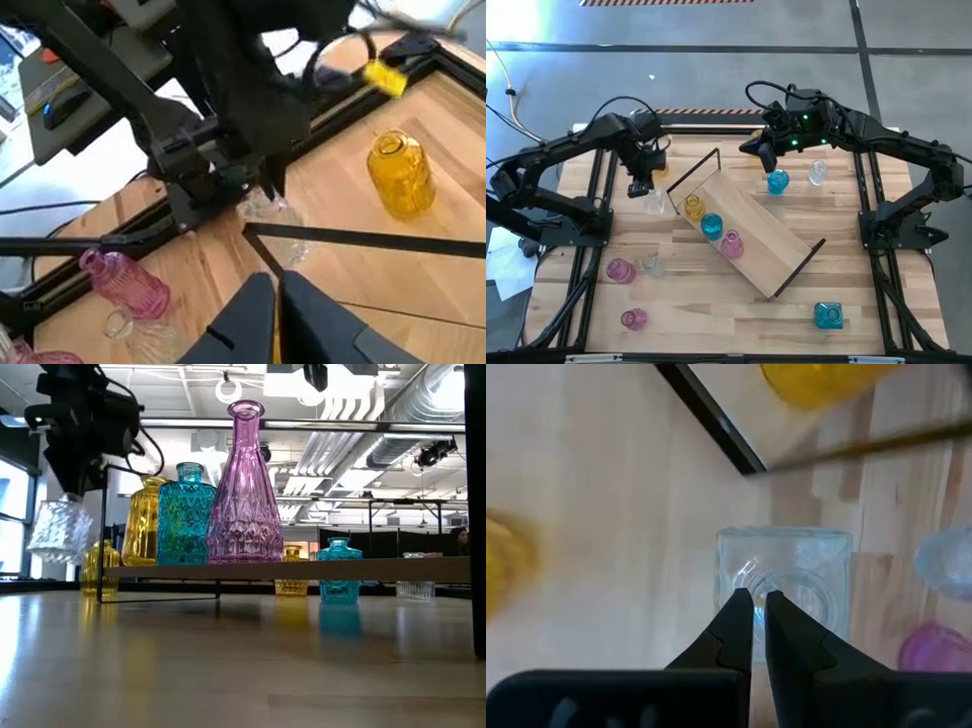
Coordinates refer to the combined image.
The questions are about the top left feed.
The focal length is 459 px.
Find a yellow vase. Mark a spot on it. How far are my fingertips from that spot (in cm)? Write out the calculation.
Where the fingertips would meet: at (274, 292), depth ≈ 10.9 cm
Yellow vase: at (399, 174), depth ≈ 46.7 cm
Forward = object depth − fingertip depth = 46.7 − 10.9 = 35.8 cm
Right of the fingertips ≈ 16.3 cm
Down from the fingertips ≈ -5.9 cm
Total distance = √(forward² + right² + down²) = √(35.8² + 16.3² + (-5.9)²) = 39.8 cm
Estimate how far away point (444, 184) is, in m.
0.522
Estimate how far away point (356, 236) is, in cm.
32.6
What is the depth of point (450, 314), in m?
0.438
